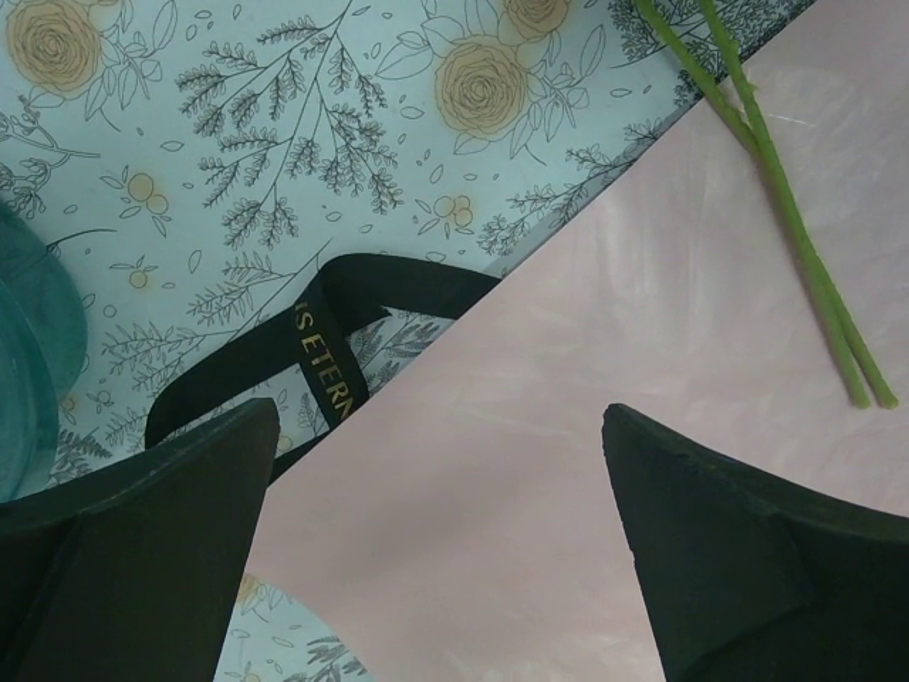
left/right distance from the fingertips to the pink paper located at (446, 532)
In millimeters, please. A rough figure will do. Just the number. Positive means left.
-3
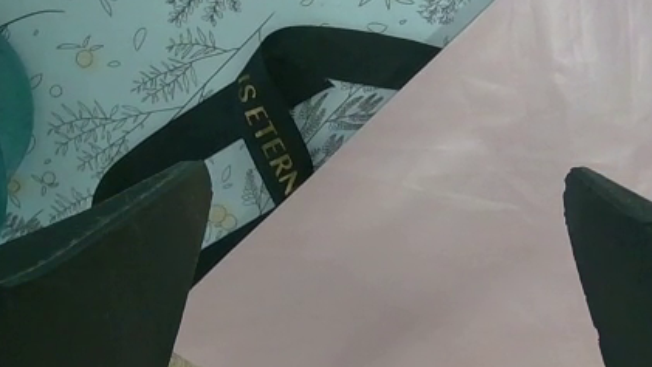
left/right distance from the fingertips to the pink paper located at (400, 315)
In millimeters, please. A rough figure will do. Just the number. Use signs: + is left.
-6
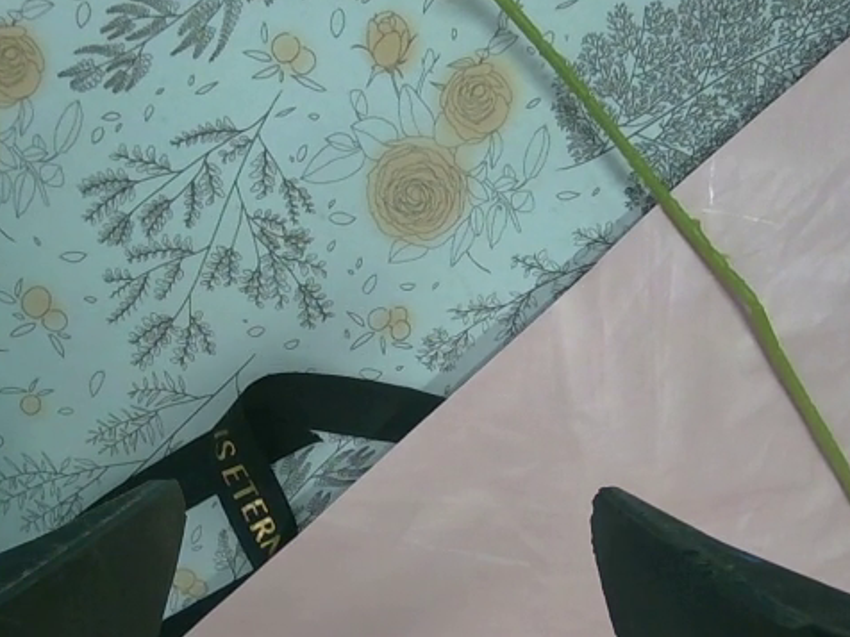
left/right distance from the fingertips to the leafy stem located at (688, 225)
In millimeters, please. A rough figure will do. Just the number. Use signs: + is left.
-115
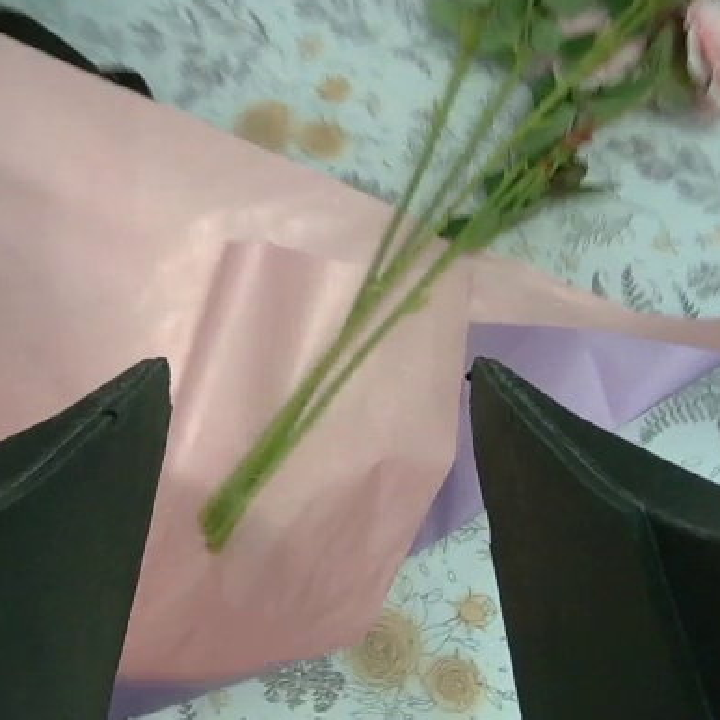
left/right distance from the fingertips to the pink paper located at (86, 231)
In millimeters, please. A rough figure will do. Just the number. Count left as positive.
+153
